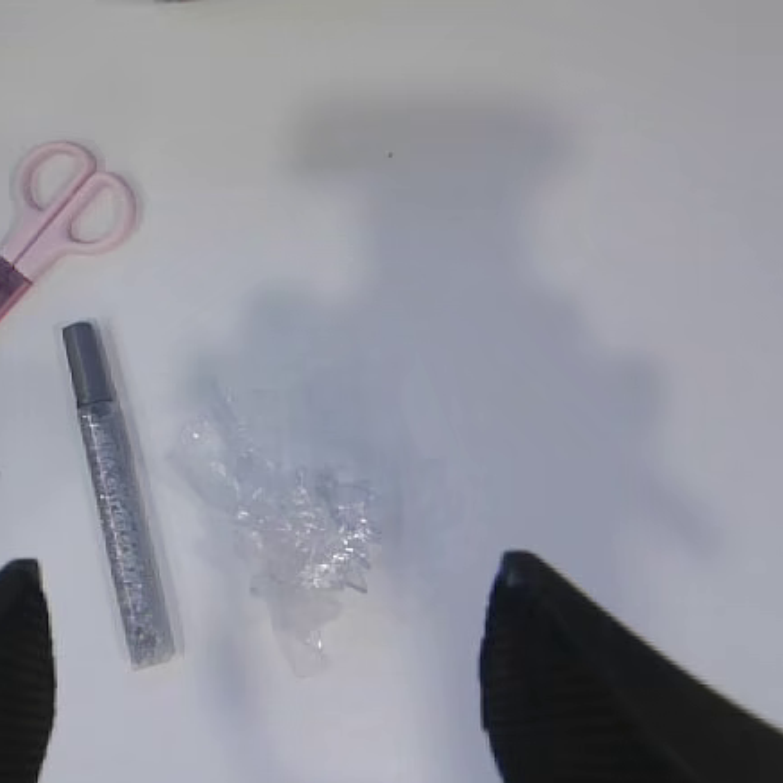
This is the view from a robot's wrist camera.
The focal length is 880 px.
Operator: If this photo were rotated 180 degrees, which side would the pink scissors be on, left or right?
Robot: right
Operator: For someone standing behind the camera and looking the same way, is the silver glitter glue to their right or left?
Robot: left
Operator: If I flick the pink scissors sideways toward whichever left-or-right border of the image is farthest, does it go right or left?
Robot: right
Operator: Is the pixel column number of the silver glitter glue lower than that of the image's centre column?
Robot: yes
